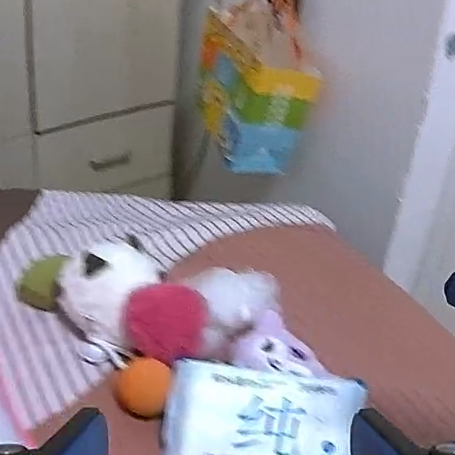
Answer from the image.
In real life, the bigger of the orange ball and the red pompom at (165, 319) is the red pompom.
To be horizontally centred in the photo, the striped cloth at (31, 344) would need to move right.
Since the orange ball won't move, the striped cloth at (31, 344) must go to the right in the image to meet it.
Which way the red pompom moves to reach the striped cloth at (31, 344), left or right in the image: left.
